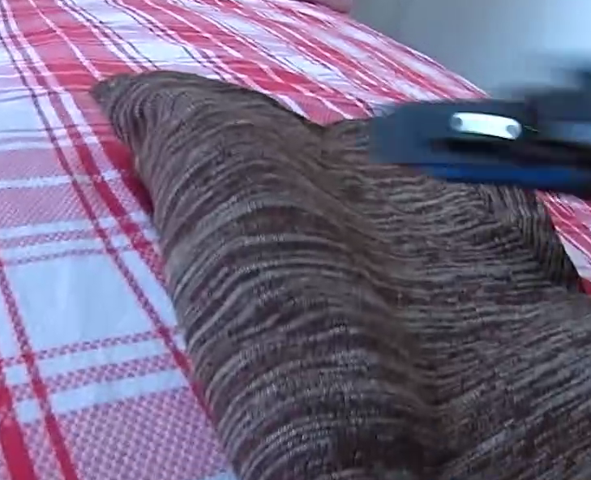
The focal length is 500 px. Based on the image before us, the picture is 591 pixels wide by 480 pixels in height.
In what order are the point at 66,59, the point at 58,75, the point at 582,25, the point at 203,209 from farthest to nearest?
the point at 582,25 > the point at 66,59 > the point at 58,75 > the point at 203,209

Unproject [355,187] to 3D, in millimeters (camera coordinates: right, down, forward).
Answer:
(25, -23, 210)

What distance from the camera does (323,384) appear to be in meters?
0.11

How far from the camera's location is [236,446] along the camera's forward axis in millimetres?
110

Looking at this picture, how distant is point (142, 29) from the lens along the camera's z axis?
0.50 metres

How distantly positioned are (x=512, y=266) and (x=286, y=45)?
1.571 ft

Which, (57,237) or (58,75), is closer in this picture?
(57,237)

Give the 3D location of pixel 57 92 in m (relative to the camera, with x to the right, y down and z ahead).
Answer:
(-0.152, -0.107, 0.297)

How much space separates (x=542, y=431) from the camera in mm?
130

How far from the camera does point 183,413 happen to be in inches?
5.10

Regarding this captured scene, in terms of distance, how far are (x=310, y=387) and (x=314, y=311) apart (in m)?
0.02

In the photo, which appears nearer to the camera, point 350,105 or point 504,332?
point 504,332

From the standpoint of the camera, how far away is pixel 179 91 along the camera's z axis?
22.0cm

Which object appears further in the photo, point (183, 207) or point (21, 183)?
point (21, 183)

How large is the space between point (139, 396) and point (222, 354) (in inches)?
1.14

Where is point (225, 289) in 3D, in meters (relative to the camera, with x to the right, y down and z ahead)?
(-0.019, 0.014, 0.135)

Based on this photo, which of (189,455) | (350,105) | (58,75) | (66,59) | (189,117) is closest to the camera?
(189,455)

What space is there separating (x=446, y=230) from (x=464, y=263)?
0.061 ft

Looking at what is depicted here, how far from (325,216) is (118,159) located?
12.8 centimetres

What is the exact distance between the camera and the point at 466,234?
203 mm

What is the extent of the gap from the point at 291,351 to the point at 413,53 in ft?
3.05

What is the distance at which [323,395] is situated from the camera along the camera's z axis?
0.11 meters

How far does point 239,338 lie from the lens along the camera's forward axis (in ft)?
0.41
